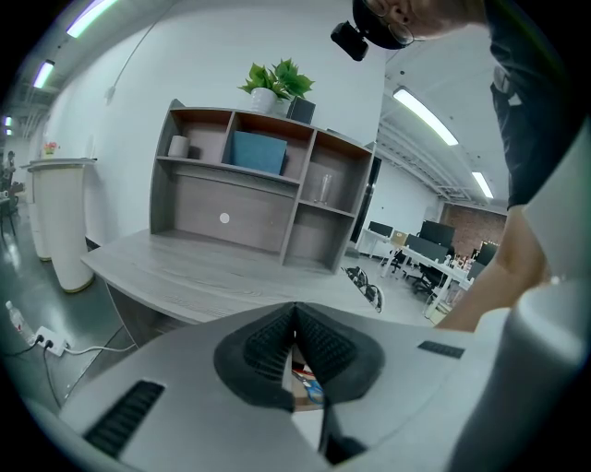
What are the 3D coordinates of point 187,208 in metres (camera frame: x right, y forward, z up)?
(-0.519, 0.583, 0.131)

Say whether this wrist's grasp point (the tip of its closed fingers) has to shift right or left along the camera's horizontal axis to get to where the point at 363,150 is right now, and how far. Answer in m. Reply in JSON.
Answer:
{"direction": "right", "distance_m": 0.274}

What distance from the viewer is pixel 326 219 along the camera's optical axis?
668mm

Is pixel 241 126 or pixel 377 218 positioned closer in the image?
pixel 241 126

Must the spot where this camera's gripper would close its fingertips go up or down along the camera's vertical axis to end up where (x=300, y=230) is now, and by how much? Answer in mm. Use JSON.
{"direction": "up", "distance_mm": 75}

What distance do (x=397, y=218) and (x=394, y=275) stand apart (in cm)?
163.1

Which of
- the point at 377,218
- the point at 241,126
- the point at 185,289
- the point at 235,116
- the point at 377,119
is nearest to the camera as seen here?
the point at 185,289

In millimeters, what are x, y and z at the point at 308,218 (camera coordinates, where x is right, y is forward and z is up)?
(73, 658, 79)

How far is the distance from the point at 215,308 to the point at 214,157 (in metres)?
0.617

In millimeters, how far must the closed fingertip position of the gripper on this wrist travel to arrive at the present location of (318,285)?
404

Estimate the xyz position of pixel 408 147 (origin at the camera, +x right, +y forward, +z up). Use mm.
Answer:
(2297, 2033, 1753)

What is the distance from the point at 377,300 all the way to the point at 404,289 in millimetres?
1718

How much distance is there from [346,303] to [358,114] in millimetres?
851

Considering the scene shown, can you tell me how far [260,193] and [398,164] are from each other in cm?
404.3

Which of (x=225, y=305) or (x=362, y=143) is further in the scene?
(x=362, y=143)

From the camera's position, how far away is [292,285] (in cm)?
44.8

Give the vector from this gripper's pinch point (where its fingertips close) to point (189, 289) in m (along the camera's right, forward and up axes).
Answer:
(-0.271, 0.182, -0.086)

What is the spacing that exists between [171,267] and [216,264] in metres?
0.148

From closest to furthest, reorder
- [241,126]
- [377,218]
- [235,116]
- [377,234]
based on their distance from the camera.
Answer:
[235,116] < [241,126] < [377,234] < [377,218]

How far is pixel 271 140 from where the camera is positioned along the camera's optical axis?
473 millimetres

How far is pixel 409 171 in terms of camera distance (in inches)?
112.67

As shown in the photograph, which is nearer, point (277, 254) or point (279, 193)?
point (279, 193)

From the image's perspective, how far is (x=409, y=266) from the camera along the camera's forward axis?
130.89 inches

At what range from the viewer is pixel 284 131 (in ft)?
1.617

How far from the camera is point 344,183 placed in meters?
0.627

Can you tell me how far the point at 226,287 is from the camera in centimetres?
35.1

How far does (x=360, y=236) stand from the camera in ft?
11.342
